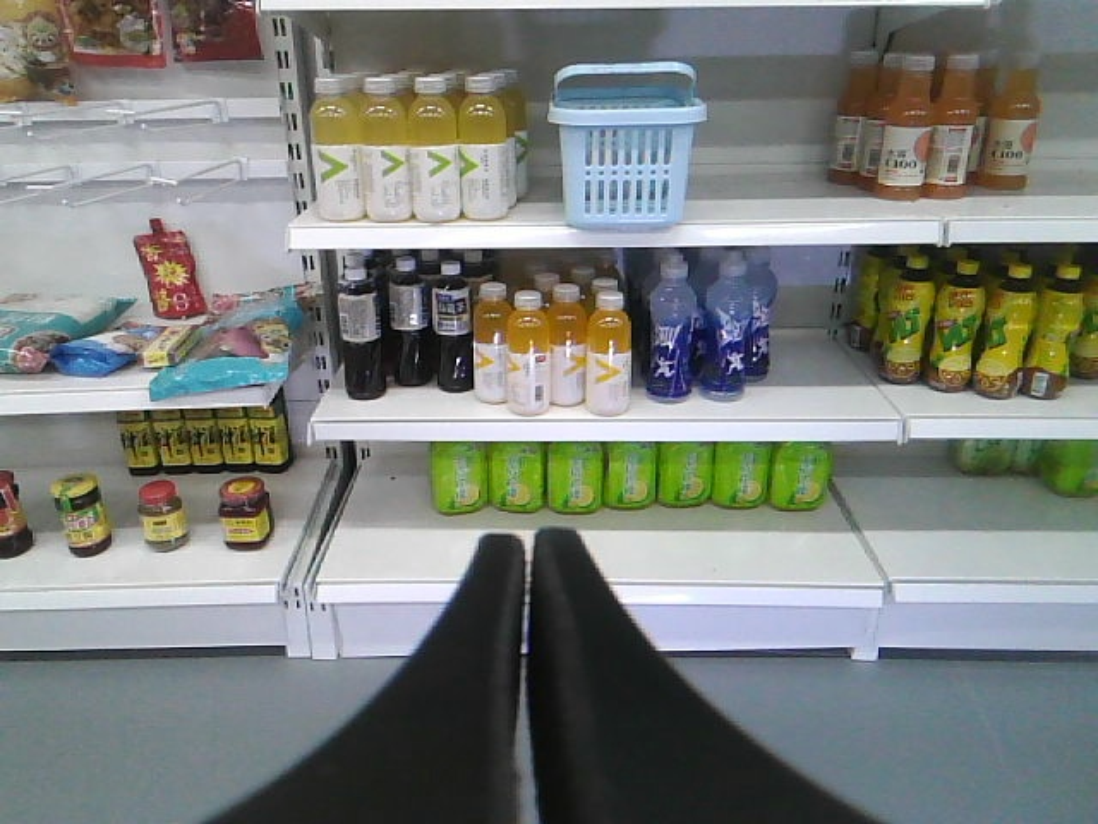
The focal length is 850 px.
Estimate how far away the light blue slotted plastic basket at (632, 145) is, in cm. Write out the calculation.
Physical span ≈ 16.6 cm
Edges: (559, 148), (691, 143)
Span in pixels = √((691 - 559)² + (148 - 143)²) = 132 px
Depth = focal length × physical span / span in pixels = 850 × 16.6 / 132 = 106.9 cm
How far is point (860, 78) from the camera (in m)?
1.304
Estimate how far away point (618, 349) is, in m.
1.237
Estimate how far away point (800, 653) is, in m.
1.394
